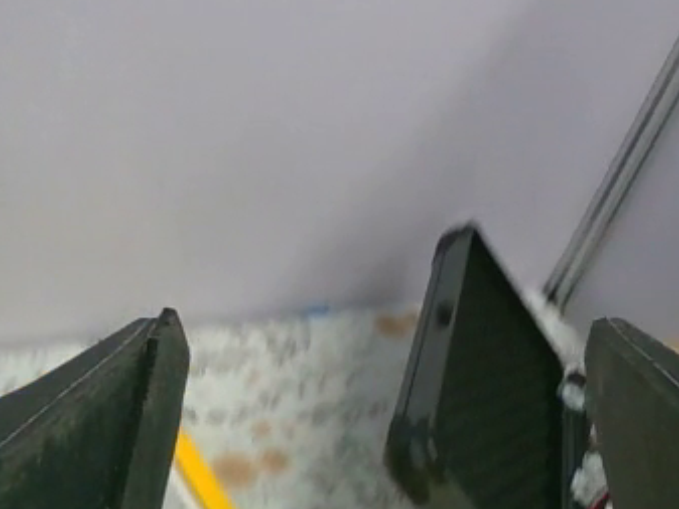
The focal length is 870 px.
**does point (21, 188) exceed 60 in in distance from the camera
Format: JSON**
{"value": false}

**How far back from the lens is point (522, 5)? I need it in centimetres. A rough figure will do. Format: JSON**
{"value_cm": 83}

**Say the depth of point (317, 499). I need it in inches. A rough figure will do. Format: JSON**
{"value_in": 31}

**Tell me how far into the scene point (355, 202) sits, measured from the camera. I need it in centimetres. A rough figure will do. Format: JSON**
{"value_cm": 91}

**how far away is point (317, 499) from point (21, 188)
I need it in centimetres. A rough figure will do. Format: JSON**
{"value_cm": 37}

